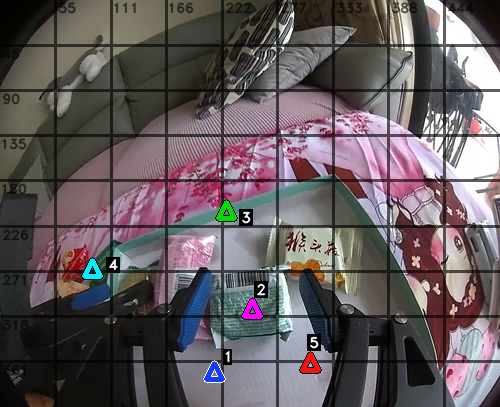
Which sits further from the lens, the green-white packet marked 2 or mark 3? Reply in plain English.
Probably mark 3.
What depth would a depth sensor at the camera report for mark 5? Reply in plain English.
That's 11.6cm.
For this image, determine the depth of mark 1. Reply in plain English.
Estimated at 12.5cm.
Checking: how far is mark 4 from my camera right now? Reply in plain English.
Mark 4 sits about 20.1cm away.
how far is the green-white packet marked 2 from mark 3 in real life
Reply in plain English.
roughly 11.1cm
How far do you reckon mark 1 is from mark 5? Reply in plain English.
Somewhere around 8.0cm.
